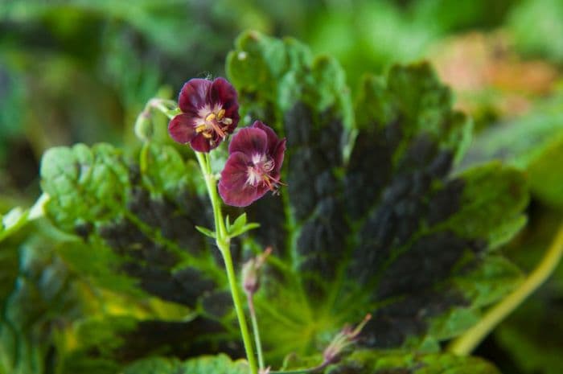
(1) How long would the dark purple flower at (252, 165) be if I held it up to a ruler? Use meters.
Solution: 0.023 m
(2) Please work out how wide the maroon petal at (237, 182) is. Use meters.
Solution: 0.013 m
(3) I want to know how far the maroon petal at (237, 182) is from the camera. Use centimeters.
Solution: 27.8 cm
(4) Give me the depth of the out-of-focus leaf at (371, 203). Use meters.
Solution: 0.362 m
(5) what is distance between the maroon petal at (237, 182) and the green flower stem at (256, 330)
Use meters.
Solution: 0.047 m
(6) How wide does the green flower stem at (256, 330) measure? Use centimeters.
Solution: 0.2 cm
